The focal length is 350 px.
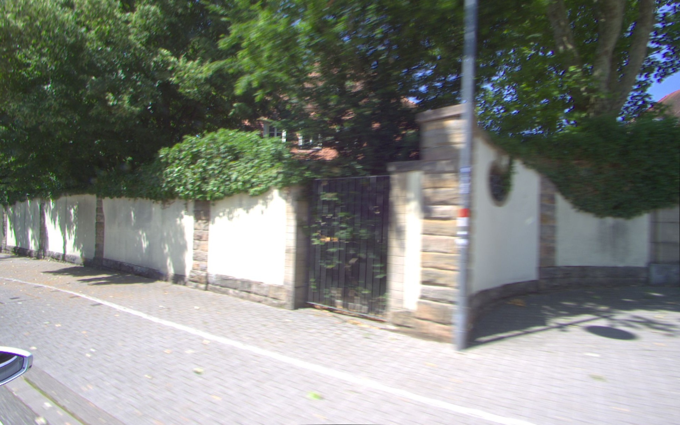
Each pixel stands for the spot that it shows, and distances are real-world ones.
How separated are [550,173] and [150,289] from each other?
8.74 m

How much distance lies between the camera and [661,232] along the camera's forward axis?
786 cm

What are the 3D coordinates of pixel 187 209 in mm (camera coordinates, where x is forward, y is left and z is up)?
(7883, 3474, 200)

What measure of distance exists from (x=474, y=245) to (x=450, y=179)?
118 cm

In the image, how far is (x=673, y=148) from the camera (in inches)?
298

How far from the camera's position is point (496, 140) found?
561cm

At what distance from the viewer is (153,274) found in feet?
28.3

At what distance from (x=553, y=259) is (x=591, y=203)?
1.61 m

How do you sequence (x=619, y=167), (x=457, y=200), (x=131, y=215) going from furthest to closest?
(x=131, y=215)
(x=619, y=167)
(x=457, y=200)

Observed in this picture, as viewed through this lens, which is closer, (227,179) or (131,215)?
(227,179)

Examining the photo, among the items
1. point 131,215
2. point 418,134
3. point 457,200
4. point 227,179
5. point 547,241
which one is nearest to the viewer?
point 457,200

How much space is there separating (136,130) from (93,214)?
4.04 meters

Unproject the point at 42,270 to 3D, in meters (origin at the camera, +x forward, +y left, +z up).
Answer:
(10.18, 8.72, -1.45)

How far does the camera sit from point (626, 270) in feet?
25.7

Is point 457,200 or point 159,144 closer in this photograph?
point 457,200

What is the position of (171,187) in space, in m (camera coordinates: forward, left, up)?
(7.87, 3.81, 0.68)

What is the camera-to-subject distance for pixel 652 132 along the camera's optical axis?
7.56m

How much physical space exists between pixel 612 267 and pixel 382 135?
20.5 feet

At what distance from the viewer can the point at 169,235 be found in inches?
327

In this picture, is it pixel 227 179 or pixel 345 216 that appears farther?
pixel 227 179

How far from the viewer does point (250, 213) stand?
6616mm

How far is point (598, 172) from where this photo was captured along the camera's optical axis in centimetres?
770

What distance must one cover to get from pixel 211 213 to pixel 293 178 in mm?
2536
